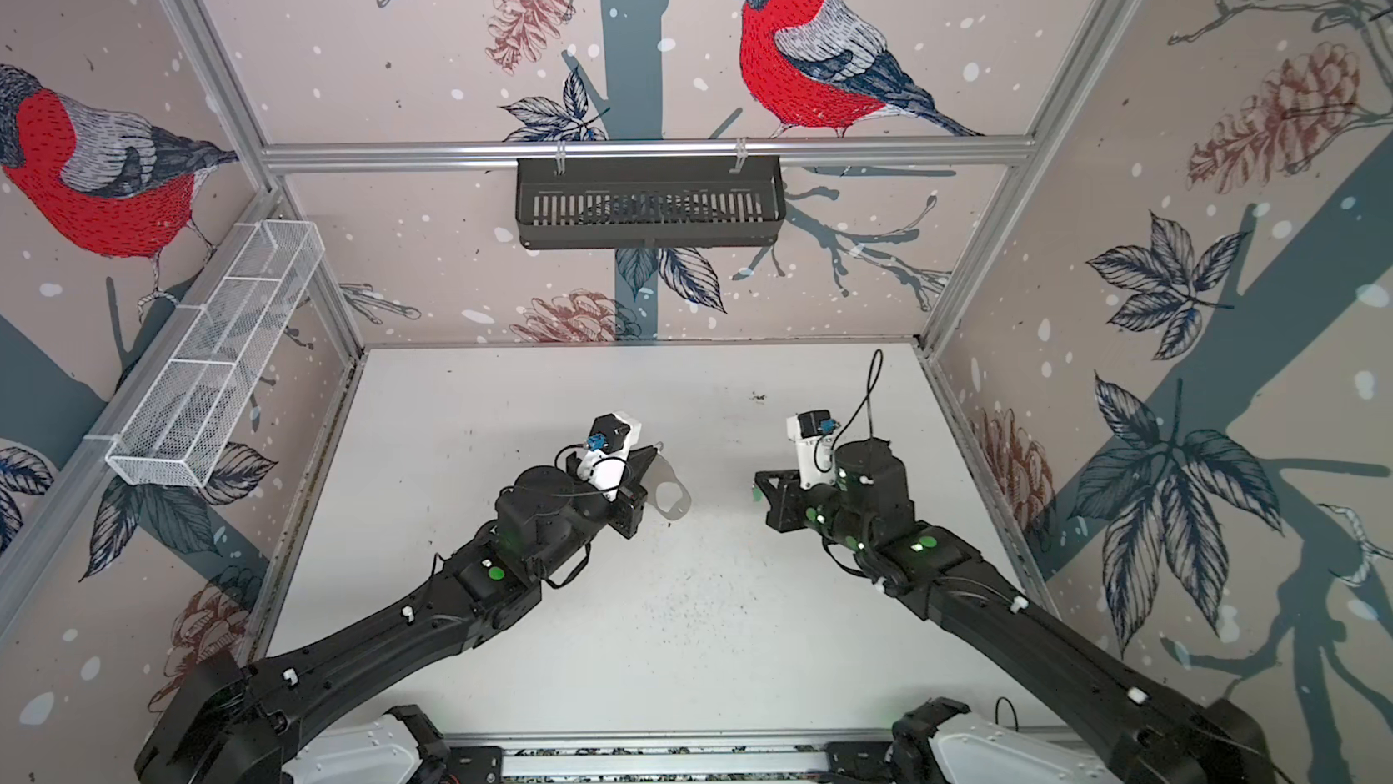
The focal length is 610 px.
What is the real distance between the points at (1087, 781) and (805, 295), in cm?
89.5
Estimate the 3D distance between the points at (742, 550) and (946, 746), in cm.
38.0
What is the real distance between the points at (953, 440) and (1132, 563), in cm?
34.6
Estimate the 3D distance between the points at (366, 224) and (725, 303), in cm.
70.1
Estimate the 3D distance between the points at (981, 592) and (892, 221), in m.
0.751
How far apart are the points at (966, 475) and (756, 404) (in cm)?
37.2
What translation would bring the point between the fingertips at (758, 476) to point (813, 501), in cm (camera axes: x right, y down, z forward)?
3.7, 1.4, -11.6
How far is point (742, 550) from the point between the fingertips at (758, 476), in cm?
18.5
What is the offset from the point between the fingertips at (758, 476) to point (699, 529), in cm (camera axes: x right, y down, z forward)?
-5.9, 10.5, 15.1
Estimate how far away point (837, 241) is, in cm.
112.0
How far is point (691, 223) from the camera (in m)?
1.091
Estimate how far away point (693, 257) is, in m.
1.159
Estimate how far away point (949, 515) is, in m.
0.987
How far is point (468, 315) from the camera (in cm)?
125.6
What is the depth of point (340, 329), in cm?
123.6
